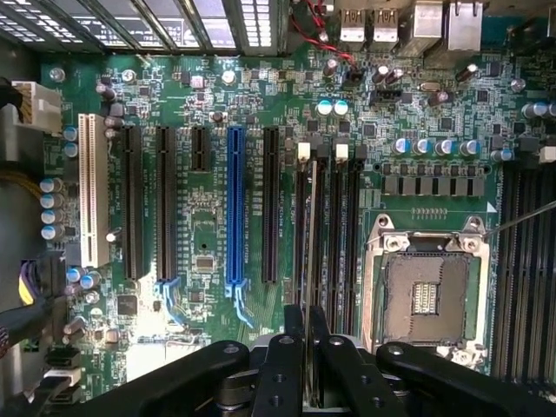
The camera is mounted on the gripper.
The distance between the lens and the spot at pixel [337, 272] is 205 mm.
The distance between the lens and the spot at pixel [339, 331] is 207 mm.
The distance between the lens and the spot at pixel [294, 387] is 81 mm.
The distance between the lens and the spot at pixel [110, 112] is 197 mm.
